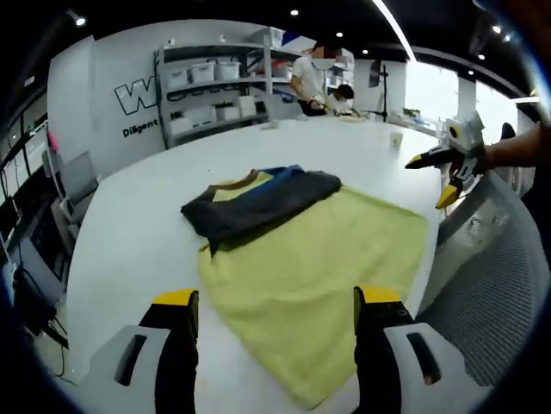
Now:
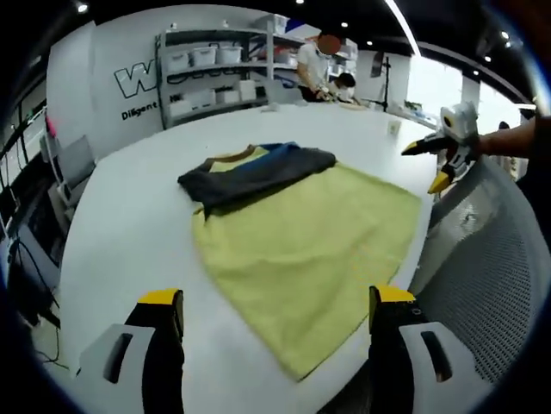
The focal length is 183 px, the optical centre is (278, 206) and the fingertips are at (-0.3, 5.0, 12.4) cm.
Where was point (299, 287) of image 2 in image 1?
[308, 325]
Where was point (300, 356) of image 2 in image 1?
[310, 389]
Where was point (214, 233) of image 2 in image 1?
[222, 270]
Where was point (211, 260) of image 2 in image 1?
[220, 299]
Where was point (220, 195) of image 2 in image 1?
[227, 229]
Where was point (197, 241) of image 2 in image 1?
[204, 277]
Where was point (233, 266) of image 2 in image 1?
[243, 305]
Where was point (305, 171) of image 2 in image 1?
[310, 198]
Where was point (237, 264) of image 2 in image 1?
[246, 303]
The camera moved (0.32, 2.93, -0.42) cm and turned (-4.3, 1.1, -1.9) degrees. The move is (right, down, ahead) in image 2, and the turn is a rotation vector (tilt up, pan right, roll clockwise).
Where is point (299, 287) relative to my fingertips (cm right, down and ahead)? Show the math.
In image 1: (308, 325)
Lens distortion: too large to triangulate
Depth by eye ≈ 17.4 cm
Right of the camera ≈ 2.1 cm
Down from the camera ≈ 8.3 cm
From the fingertips = (right, down, depth) − fingertips = (2.1, 8.3, 17.4) − (-0.3, 5.0, 12.4) = (2.4, 3.3, 5.0) cm
Between the fingers? no
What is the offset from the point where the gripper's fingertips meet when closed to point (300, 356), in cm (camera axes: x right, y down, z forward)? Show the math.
In image 1: (310, 389)
Lens distortion: too large to triangulate
Depth by eye ≈ 11.7 cm
Right of the camera ≈ 1.8 cm
Down from the camera ≈ 12.8 cm
From the fingertips = (right, down, depth) − fingertips = (1.8, 12.8, 11.7) − (-0.3, 5.0, 12.4) = (2.1, 7.8, -0.7) cm
Between the fingers? no
